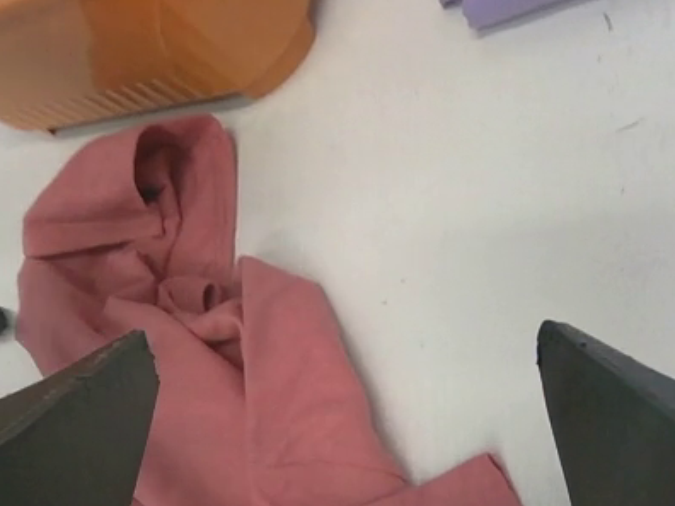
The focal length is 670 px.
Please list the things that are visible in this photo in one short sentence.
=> A crumpled reddish-pink cloth, part of an orange object, the edge of a purple object and two dark gripper fingers are visible on or above a white surface.
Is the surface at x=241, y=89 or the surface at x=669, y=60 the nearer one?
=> Closer: the surface at x=669, y=60
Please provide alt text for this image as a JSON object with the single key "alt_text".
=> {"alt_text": "View between two dark gripper fingers of a rumpled reddish-pink cloth on a white surface, with an orange object and a purple object partly visible at the top edge."}
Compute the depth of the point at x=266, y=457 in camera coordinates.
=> 36 cm or so.
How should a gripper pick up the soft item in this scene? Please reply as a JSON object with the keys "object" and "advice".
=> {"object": "crumpled reddish-pink cloth", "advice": "Pinch a raised fold between the fingers, close gently and lift slowly so that the fabric does not slip or snag."}
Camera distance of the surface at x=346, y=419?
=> Maybe 36 cm.
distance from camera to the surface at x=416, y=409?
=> Looks like 36 cm.
